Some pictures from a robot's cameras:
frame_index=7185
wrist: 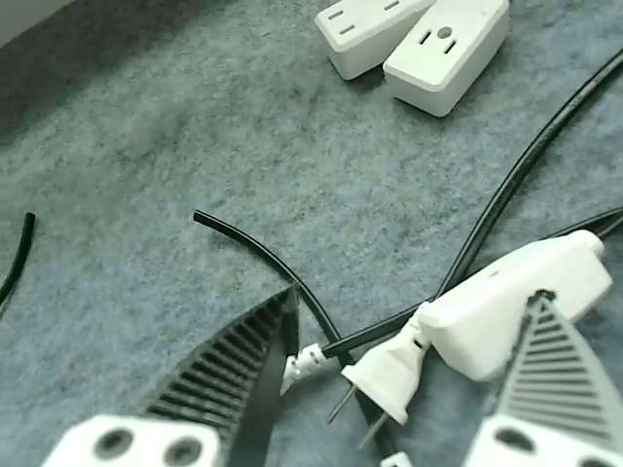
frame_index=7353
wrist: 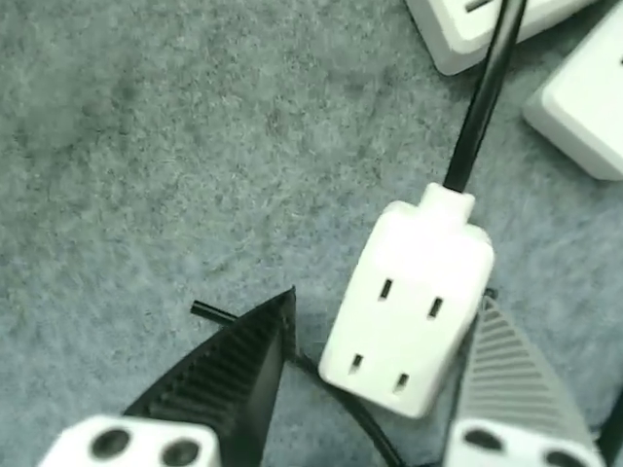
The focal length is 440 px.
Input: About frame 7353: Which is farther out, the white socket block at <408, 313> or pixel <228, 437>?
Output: the white socket block at <408, 313>
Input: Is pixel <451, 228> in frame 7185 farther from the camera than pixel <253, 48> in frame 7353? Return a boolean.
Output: true
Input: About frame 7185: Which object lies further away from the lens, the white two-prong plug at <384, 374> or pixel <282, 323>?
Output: the white two-prong plug at <384, 374>
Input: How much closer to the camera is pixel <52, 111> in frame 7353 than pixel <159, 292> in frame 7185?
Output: 6.0 centimeters
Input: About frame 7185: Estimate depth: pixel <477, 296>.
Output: ~12.2 centimeters
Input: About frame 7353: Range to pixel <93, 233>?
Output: ~14.2 centimeters
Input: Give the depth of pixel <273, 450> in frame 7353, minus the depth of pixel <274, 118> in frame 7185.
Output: -8.0 centimeters
